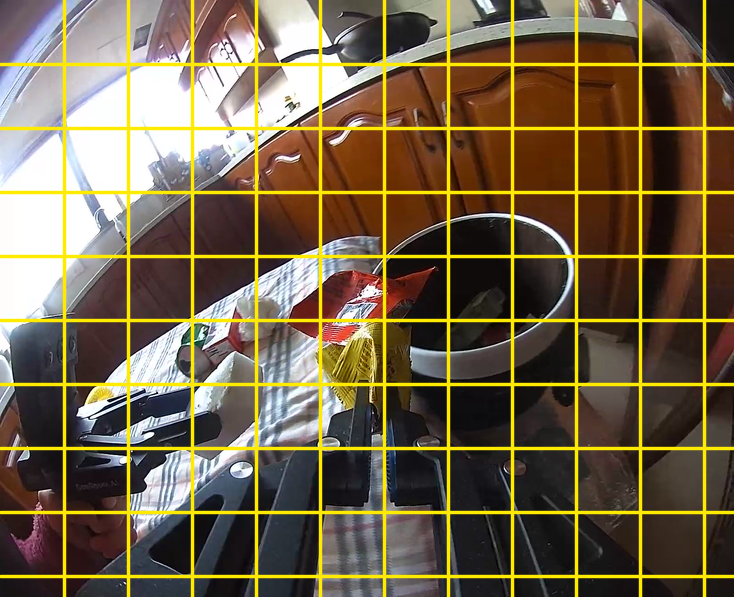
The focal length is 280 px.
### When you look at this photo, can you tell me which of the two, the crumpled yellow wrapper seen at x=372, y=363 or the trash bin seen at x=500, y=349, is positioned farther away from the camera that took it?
the trash bin

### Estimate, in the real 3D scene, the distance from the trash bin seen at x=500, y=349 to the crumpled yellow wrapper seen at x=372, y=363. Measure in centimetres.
approximately 10.1 centimetres

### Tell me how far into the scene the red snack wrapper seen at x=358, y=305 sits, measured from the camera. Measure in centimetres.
approximately 15.1 centimetres

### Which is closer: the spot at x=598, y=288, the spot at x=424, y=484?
the spot at x=424, y=484

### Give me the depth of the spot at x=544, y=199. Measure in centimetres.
approximately 47.7 centimetres

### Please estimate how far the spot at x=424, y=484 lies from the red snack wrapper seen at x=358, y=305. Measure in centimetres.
approximately 10.1 centimetres

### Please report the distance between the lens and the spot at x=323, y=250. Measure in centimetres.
approximately 43.7 centimetres

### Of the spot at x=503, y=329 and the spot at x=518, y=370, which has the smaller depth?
the spot at x=518, y=370

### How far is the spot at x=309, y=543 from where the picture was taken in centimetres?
approximately 4.6 centimetres

